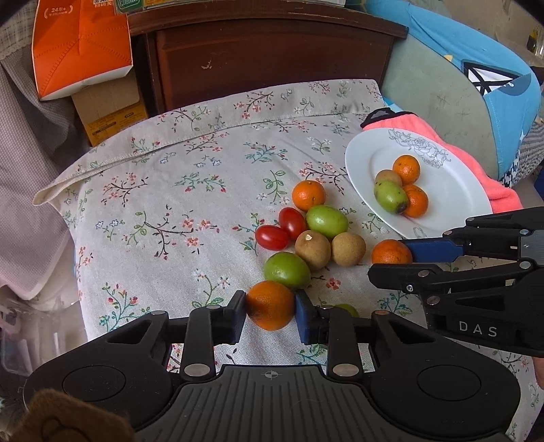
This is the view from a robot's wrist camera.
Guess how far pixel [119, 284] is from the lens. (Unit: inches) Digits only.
7.0
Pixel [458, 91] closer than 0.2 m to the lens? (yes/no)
no
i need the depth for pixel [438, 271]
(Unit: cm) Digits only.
12.2
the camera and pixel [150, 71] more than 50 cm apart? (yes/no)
no
